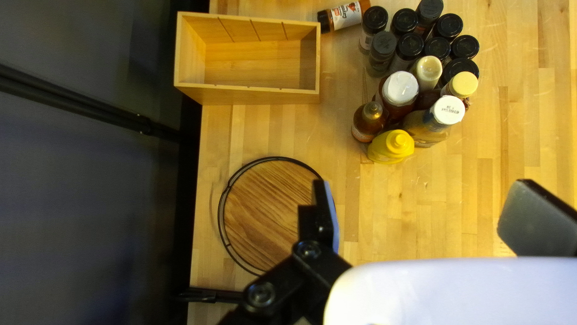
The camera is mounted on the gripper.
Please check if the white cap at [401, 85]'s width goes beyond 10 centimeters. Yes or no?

no

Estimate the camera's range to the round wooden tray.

65.5 centimeters

